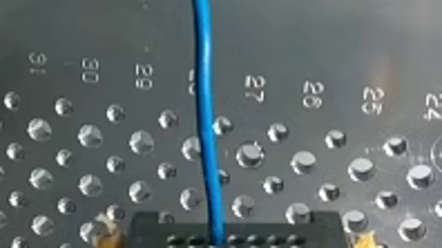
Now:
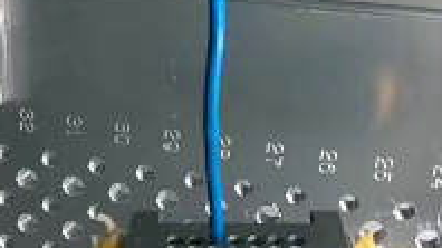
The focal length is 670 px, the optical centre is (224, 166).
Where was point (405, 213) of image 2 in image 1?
[396, 149]
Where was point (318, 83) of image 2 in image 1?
[301, 8]
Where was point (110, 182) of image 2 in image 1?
[79, 124]
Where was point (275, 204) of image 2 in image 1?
[257, 143]
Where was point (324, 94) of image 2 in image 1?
[308, 20]
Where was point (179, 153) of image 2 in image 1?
[153, 90]
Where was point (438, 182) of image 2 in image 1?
[431, 112]
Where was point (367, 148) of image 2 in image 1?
[355, 78]
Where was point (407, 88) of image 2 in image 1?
[397, 9]
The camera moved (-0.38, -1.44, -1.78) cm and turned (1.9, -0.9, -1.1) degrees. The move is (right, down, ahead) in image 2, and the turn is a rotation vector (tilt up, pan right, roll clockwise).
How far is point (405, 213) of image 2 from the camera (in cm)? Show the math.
In image 1: (396, 149)
Lens distortion: small
Corrected for the turn = (396, 149) rotated by (-1.9, 0.9, 1.1) degrees = (407, 175)
Shift in y = 175 - 213 = -38 px
Pixels from centre = 175 - 166 = 9 px
Depth = (focal length · move down - pixels from centre · move ahead) / shift = (670 · (-1.44) - 9 · (-1.78)) / (-38) = (-964.8 - (-16.02)) / (-38) = -948.78 / (-38) = 25.0 cm
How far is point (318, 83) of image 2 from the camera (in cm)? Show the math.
In image 1: (301, 8)
Lens distortion: small
Corrected for the turn = (301, 8) rotated by (-1.9, 0.9, 1.1) degrees = (314, 33)
Shift in y = 33 - 83 = -50 px
Pixels from centre = 33 - 166 = -133 px
Depth = (focal length · move down - pixels from centre · move ahead) / shift = (670 · (-1.44) - (-133) · (-1.78)) / (-50) = (-964.8 - 236.74) / (-50) = -1201.54 / (-50) = 24.0 cm
